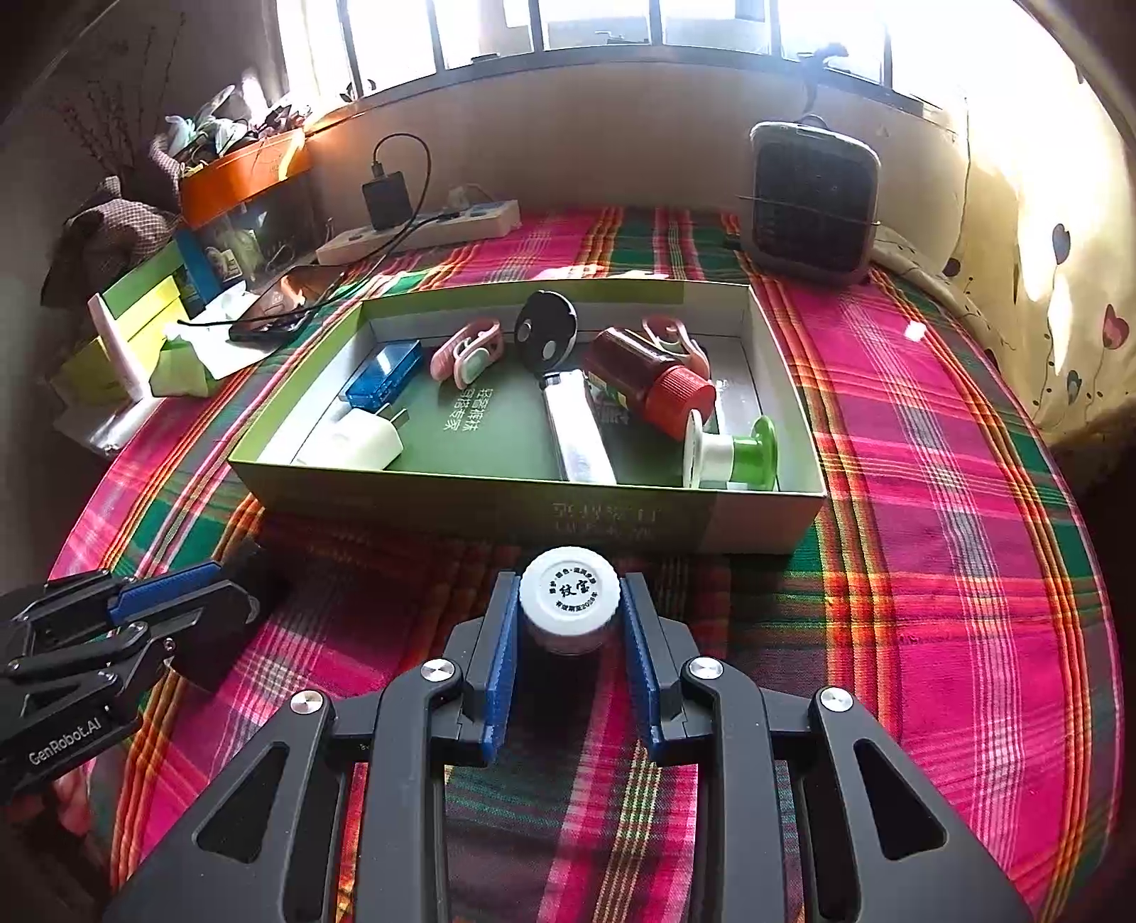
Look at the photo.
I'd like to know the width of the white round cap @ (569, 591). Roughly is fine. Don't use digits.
one inch
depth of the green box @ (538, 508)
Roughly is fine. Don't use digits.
five inches
